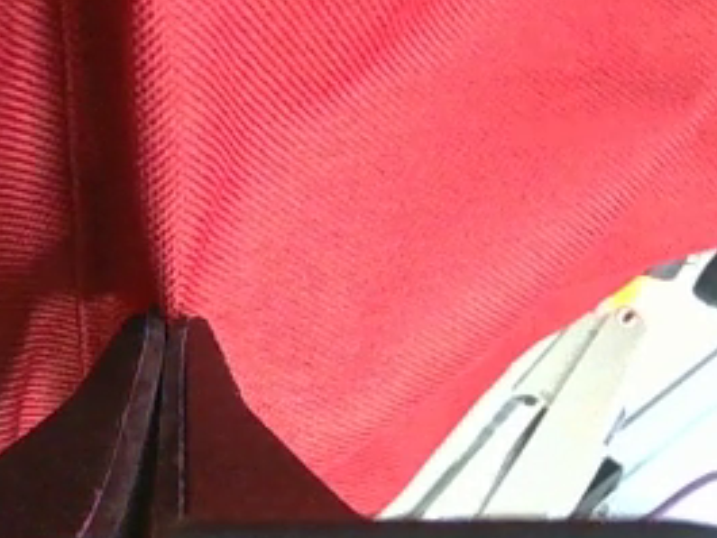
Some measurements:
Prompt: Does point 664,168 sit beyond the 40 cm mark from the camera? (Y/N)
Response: N.

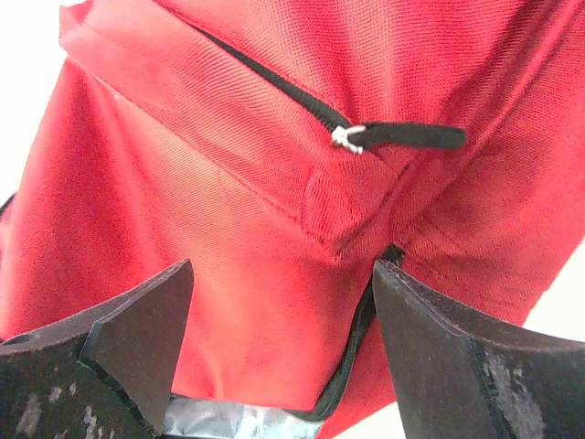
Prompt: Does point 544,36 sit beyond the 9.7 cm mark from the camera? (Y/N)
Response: Y.

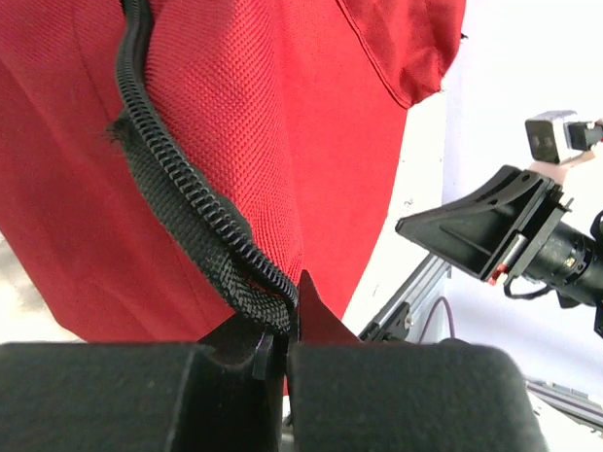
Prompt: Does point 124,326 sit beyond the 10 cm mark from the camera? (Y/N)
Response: Y.

